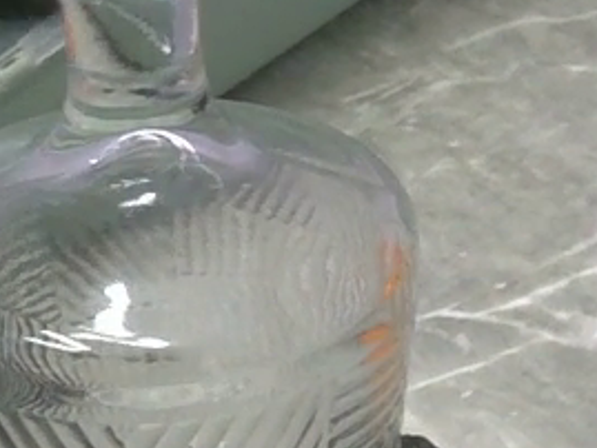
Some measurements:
In the actual world, the point at (325, 92) is how far from the point at (553, 45)?
Answer: 0.110 m.
what depth is the point at (322, 105) at
Answer: 0.496 m.
Where along the depth axis is the point at (236, 373), counting from the camera?
Answer: 0.099 m.
If I'm looking through this camera, how far away is the point at (325, 92)?
Answer: 0.500 m.
distance from camera to the point at (27, 300)?
Answer: 0.099 m.
Now find how far the point at (185, 245) is from the point at (322, 105).
Answer: 0.399 m.
